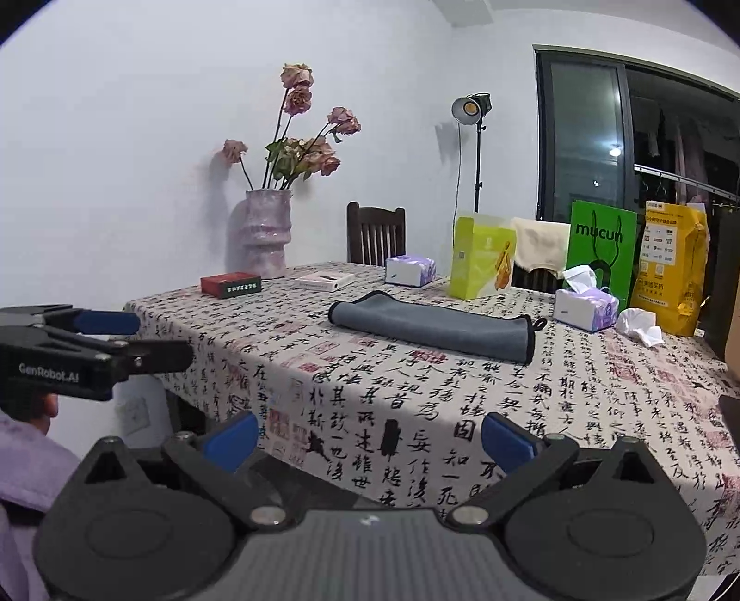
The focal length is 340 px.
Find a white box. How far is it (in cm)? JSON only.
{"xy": [322, 280], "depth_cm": 77.3}
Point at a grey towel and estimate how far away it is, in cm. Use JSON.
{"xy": [499, 339], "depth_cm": 42.2}
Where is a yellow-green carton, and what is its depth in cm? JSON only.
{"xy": [484, 241], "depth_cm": 73.8}
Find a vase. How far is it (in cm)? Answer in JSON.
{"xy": [260, 220], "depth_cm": 83.8}
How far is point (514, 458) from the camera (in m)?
0.103
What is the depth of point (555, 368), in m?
0.404
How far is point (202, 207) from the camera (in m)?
0.792
